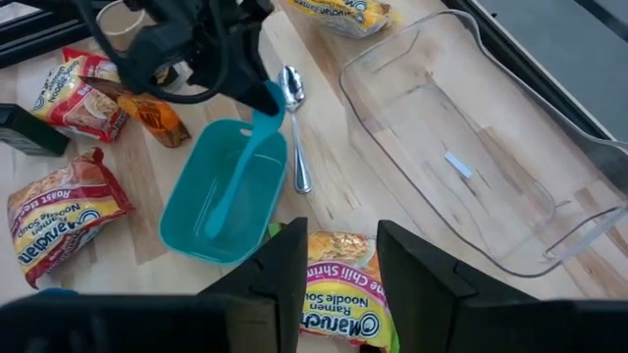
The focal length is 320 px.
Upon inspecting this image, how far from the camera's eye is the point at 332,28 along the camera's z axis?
45.8 centimetres

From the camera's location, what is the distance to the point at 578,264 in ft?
1.096

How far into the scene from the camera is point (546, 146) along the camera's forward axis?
0.388 m

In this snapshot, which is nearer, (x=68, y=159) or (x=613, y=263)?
(x=613, y=263)

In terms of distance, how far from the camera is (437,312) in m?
0.064

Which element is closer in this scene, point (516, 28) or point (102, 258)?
point (102, 258)

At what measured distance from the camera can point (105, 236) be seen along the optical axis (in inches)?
15.08

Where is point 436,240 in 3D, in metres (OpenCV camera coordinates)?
(0.136, 0.070, 0.354)

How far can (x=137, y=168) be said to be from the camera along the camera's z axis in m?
0.417

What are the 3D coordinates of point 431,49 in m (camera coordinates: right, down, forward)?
(0.169, -0.187, 0.459)

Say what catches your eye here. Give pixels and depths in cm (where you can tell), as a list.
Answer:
- teal utensil (237, 176)
- clear tray (488, 167)
- metal spoon (292, 126): 42.5 cm

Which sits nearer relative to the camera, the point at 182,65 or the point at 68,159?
the point at 68,159

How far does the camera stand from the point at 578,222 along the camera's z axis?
0.350 m

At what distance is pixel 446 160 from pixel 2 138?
0.551 metres

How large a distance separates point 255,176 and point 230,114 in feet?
0.348

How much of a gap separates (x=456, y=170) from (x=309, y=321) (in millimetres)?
245

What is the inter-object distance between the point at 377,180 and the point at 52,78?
0.441 meters

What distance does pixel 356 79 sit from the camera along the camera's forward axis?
44.8 cm
